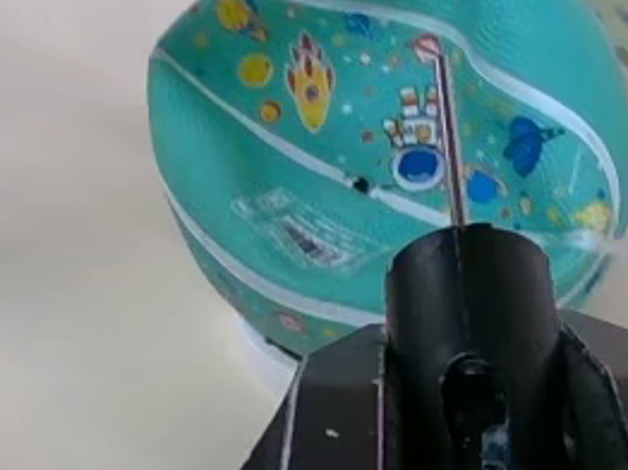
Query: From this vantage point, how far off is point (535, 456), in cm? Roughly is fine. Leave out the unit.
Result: 8
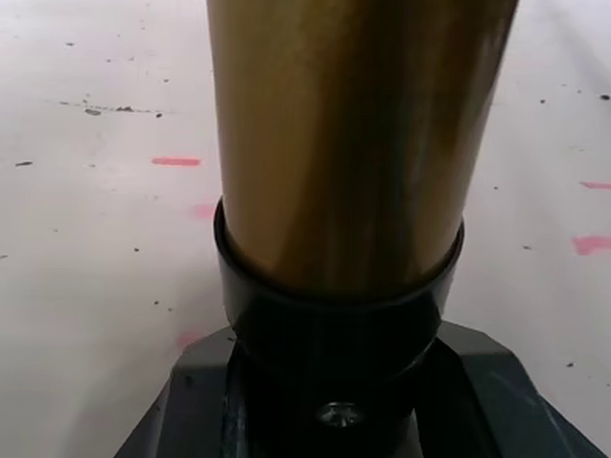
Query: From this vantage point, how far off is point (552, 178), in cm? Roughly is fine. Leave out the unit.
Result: 15
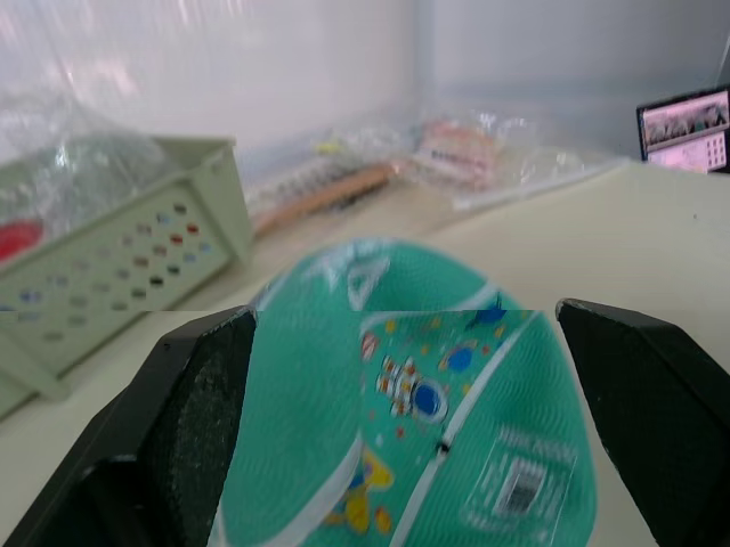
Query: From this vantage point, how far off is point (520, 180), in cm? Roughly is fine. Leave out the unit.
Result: 52
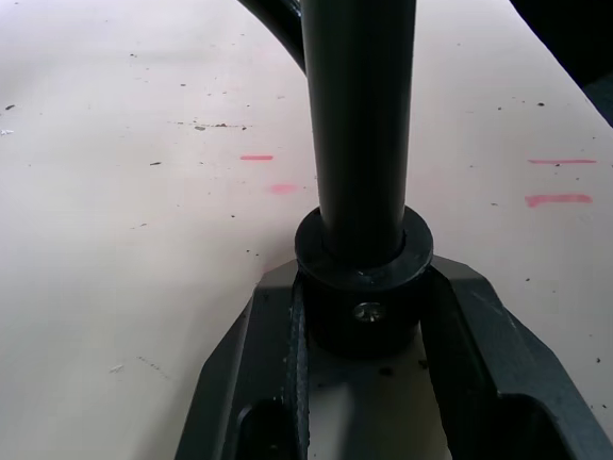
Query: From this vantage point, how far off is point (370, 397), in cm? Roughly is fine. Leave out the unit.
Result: 9
